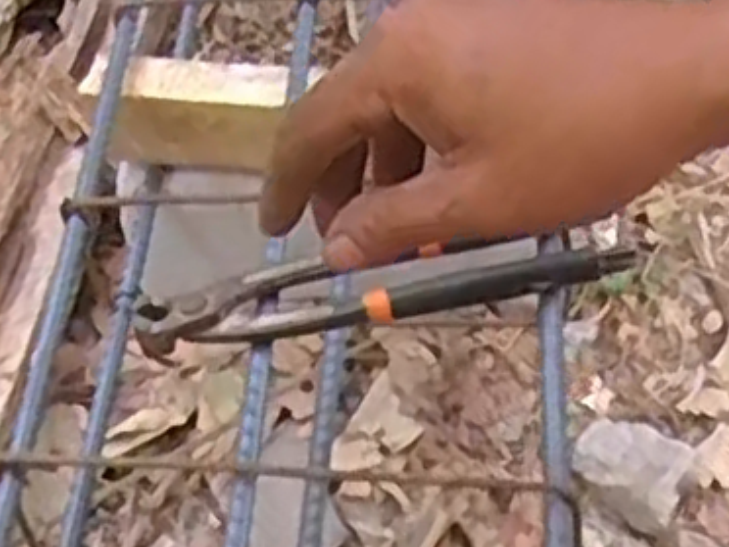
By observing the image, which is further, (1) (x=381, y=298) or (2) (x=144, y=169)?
(2) (x=144, y=169)

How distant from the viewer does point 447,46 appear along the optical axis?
34.7cm

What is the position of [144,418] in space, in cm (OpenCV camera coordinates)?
(-12.6, 8.3, 71.5)

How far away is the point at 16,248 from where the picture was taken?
74.0cm

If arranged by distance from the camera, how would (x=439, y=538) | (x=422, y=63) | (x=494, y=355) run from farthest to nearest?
(x=494, y=355)
(x=439, y=538)
(x=422, y=63)

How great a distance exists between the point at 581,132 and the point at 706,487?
39.0 centimetres

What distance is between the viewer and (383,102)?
359mm

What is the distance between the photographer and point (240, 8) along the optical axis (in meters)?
0.910

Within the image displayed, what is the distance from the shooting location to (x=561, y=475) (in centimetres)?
49.4

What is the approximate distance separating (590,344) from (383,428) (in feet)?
0.446

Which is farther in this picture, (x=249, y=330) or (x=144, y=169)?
(x=144, y=169)

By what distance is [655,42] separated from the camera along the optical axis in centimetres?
33.1

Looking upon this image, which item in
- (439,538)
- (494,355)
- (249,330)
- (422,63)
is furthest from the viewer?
(494,355)

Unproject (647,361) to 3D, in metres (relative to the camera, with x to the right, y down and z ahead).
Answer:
(0.167, 0.052, 0.732)

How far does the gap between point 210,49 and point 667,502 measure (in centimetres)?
45.5

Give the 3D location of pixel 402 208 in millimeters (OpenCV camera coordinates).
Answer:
(11, -19, 372)

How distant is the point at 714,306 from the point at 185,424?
1.049 feet

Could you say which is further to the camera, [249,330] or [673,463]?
[673,463]

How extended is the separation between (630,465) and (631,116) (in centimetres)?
37.0

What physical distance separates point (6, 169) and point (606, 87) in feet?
1.699

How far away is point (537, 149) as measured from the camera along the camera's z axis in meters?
0.342

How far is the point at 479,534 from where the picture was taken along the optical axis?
25.91 inches

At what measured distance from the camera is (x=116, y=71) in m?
0.660
